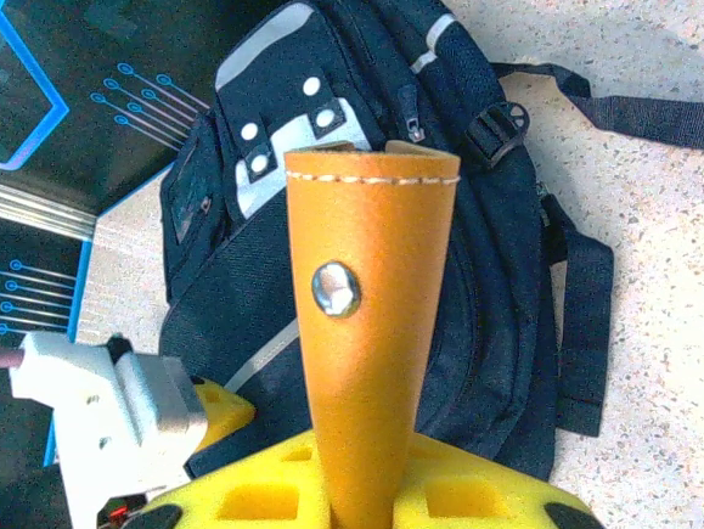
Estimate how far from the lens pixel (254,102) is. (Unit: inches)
Approximately 15.4 inches.
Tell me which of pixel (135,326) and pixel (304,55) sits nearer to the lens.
Pixel (304,55).
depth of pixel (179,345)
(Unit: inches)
Approximately 14.2 inches.
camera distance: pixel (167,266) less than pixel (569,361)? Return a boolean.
False
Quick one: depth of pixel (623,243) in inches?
Approximately 10.7 inches.
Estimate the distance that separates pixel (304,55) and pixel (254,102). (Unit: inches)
Approximately 2.2 inches.
